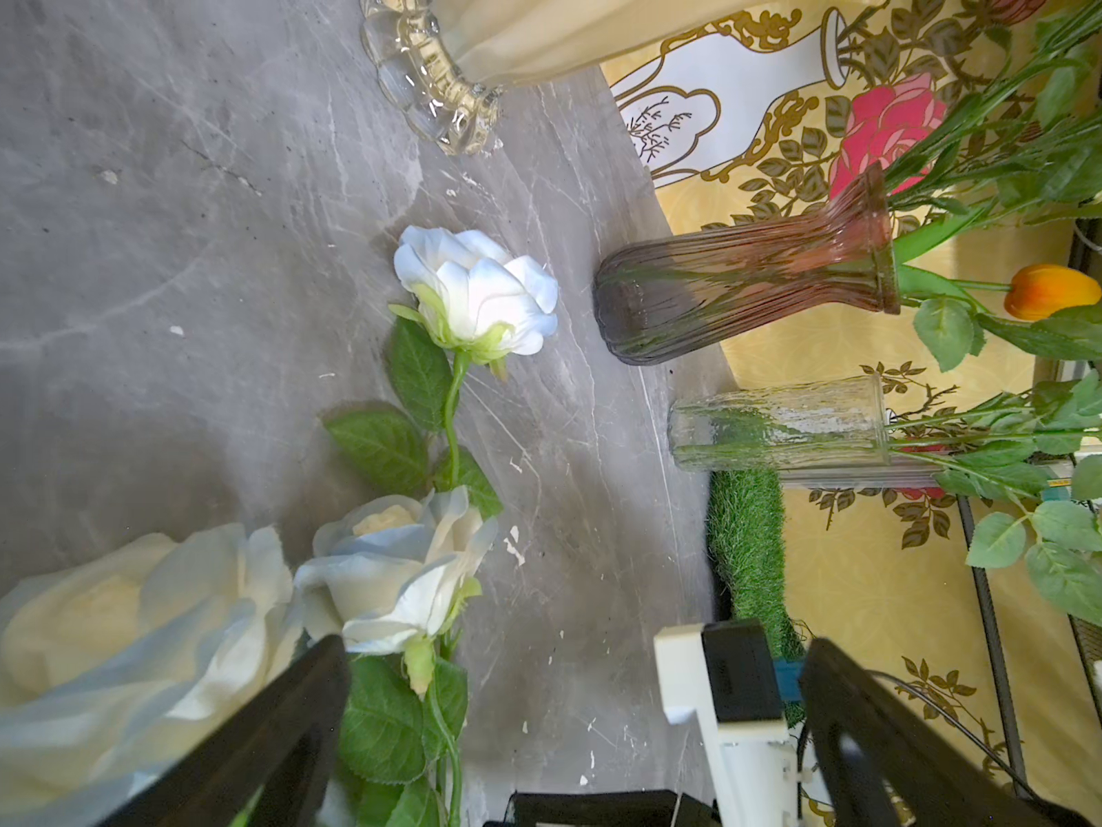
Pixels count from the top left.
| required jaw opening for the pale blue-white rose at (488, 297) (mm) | 57 |
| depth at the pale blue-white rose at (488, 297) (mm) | 224 |
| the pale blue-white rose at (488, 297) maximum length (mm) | 88 |
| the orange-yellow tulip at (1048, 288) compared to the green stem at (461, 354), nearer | green stem |
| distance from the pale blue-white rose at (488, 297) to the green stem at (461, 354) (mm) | 35 |
